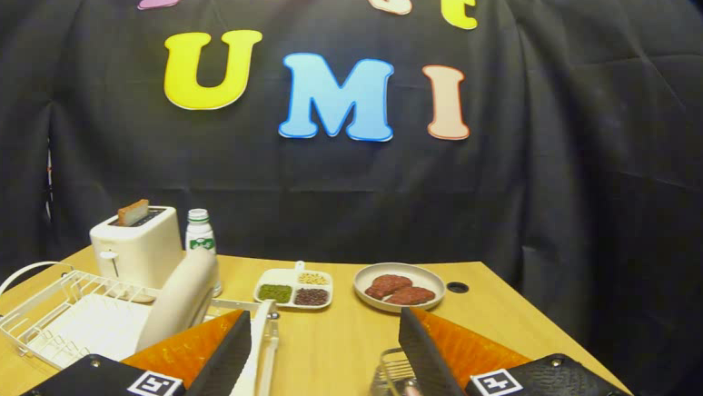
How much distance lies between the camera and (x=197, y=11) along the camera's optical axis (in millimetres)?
717

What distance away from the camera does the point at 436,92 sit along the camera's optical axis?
36.92 inches

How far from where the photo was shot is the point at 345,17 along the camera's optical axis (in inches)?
32.76

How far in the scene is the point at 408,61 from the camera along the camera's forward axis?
35.50 inches

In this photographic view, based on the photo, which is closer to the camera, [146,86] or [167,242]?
[167,242]

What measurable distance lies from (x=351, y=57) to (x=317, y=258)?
0.759 meters

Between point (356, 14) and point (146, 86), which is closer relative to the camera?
point (146, 86)

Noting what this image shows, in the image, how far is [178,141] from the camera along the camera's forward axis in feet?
2.613

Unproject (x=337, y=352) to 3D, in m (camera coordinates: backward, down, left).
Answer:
(-0.418, 0.286, 0.018)

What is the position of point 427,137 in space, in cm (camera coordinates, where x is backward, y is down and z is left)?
(-95.7, -23.1, -25.6)

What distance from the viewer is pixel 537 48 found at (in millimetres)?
873

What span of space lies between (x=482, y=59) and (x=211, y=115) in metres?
1.003

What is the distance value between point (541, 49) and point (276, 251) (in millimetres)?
1334

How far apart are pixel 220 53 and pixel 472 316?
3.510 ft

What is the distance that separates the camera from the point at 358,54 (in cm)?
86.5

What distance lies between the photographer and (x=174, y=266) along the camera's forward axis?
0.540m

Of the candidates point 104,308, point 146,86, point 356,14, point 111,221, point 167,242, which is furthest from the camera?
point 356,14

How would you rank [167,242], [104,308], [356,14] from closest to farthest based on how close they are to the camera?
1. [104,308]
2. [167,242]
3. [356,14]

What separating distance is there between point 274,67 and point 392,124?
0.430 metres

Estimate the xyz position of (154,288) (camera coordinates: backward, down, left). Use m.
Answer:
(-0.436, 0.193, 0.358)

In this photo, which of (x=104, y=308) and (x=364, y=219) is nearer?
(x=104, y=308)

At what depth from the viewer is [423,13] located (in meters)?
0.881

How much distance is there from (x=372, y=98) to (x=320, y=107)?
173mm
